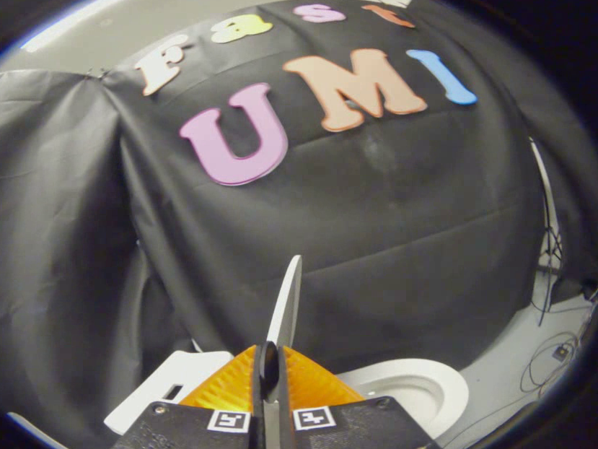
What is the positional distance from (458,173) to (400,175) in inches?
7.10

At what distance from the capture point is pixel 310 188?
20.96 inches

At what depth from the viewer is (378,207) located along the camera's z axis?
20.29 inches

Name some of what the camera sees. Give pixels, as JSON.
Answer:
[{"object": "white toilet lid", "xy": [164, 385]}, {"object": "pale floor", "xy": [520, 361]}]

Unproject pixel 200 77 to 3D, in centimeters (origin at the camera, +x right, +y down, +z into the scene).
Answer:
(-29.7, -56.8, 56.0)

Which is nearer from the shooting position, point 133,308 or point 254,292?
point 133,308

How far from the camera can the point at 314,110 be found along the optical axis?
522 millimetres

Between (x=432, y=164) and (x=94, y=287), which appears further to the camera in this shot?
(x=432, y=164)

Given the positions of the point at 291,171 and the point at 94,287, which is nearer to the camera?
the point at 94,287

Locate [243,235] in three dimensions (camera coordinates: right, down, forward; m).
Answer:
(-0.134, 0.030, 0.553)

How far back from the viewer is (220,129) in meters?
0.562

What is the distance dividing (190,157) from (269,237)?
34.6 cm

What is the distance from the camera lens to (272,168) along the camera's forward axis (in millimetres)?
543

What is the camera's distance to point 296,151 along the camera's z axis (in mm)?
535

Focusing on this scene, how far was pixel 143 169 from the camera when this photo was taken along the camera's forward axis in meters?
0.577

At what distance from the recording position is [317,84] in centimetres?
51.5

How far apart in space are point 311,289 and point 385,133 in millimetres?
473

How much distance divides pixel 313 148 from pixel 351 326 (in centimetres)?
51.2
